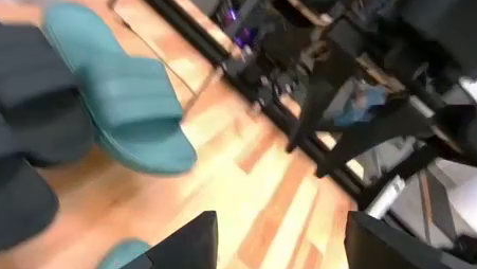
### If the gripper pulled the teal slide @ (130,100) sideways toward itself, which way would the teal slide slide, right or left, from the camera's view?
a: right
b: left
a: right

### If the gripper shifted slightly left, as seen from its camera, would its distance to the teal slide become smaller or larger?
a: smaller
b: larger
a: smaller

